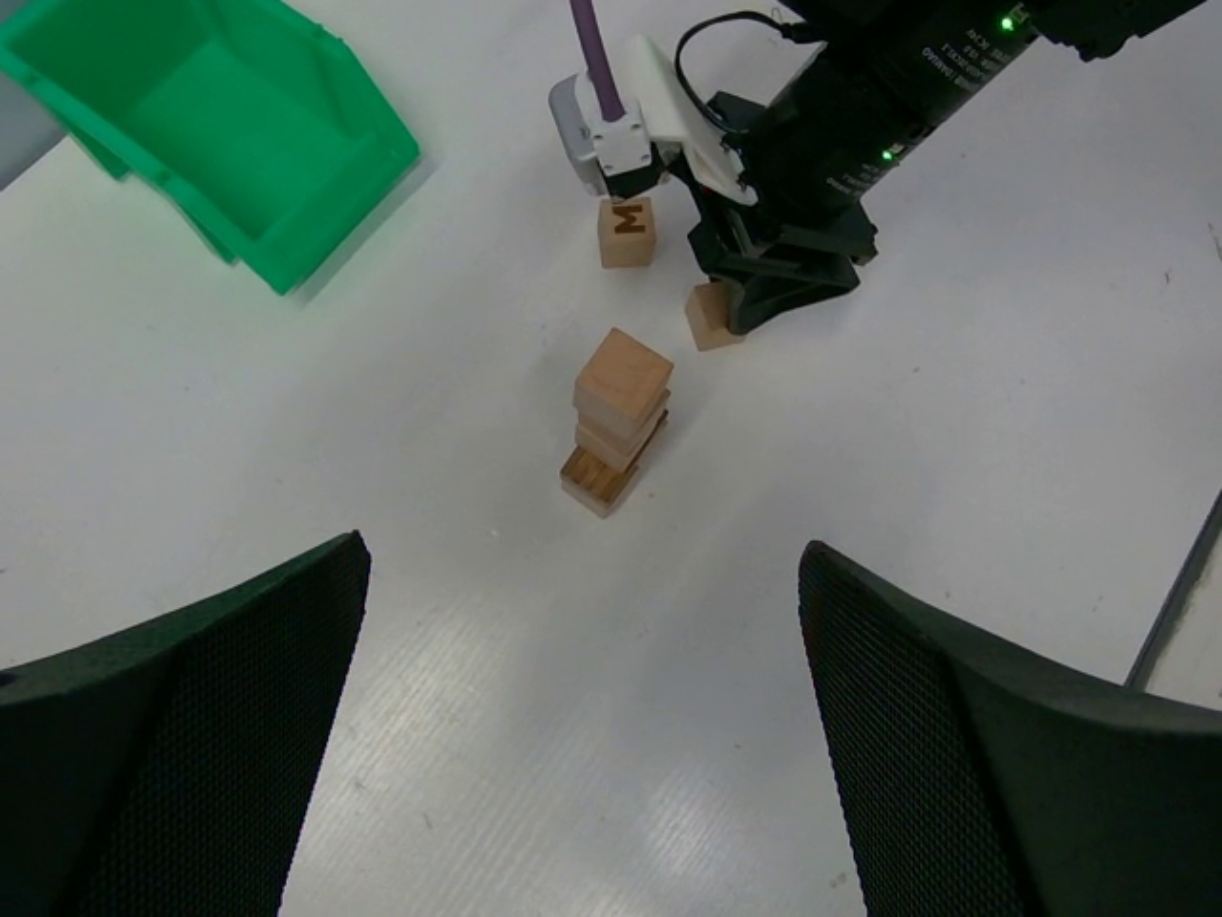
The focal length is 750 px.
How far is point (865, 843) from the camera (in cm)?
10.8
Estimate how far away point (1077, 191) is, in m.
0.500
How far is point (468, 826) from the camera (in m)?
0.375
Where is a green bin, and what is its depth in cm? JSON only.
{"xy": [231, 104], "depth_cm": 46.1}
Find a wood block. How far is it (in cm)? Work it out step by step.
Location: (625, 224)
Edges: (598, 235), (655, 231)
Size in the image = √((655 - 598)² + (235 - 231)²) = 57 px
Physical size ≈ 3.3 cm
Distance from the camera = focal length · physical size / size in the image = 750 · 3.3 / 57 = 43.4 cm
